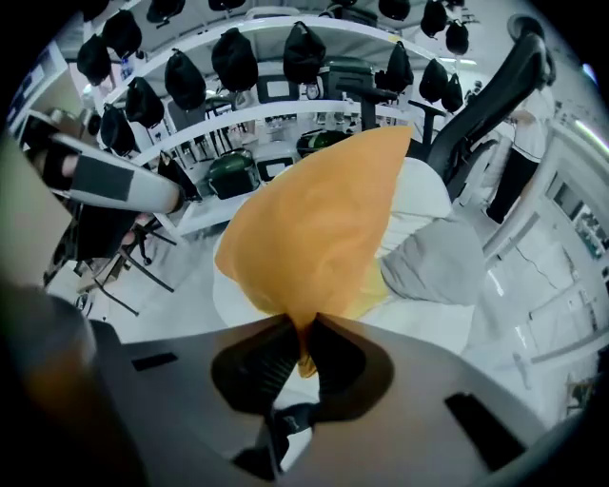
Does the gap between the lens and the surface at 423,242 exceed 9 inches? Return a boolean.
true
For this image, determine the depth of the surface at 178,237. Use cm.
79.8
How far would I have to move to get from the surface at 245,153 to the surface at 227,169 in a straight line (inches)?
6.3
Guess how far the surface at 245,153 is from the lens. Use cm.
78.3
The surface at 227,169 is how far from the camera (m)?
0.745
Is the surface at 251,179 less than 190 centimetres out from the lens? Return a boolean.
true
